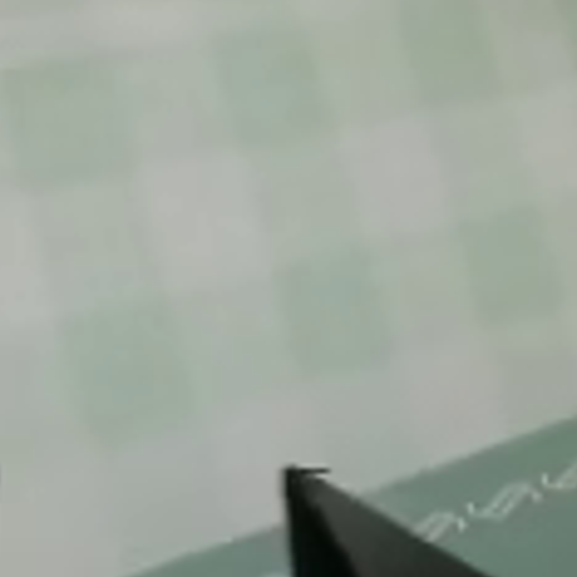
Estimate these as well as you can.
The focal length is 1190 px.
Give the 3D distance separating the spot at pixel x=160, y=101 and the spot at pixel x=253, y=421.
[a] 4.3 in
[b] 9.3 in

[a]

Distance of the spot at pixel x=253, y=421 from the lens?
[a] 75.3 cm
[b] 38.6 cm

[b]

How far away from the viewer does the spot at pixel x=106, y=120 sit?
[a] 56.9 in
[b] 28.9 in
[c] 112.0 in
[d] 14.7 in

[d]

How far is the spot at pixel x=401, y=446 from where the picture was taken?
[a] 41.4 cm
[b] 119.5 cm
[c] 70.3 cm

[a]

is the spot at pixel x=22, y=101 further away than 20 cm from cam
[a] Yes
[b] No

[a]

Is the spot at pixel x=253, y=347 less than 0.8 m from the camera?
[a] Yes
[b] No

[a]

